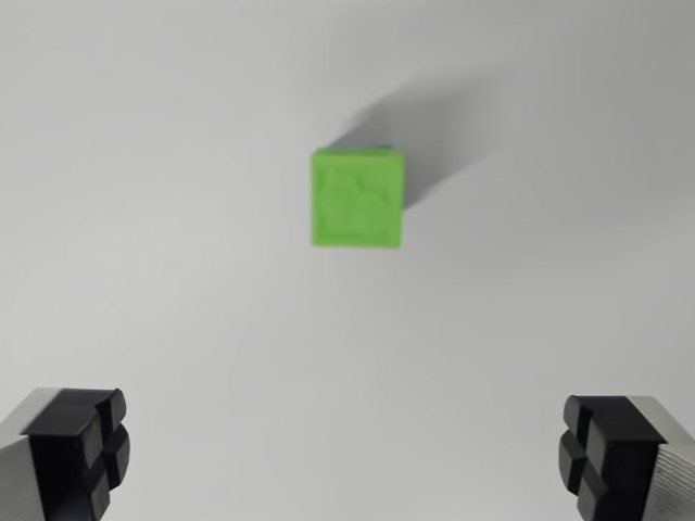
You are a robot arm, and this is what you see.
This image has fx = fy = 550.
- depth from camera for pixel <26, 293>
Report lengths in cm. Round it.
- about 45 cm
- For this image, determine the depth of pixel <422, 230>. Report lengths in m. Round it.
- about 0.43 m
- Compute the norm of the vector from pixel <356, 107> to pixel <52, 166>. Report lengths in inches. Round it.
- about 9 in
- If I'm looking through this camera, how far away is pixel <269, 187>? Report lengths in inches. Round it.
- about 17 in
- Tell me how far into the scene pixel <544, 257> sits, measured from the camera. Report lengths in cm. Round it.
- about 44 cm
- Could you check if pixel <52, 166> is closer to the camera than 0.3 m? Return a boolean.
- false
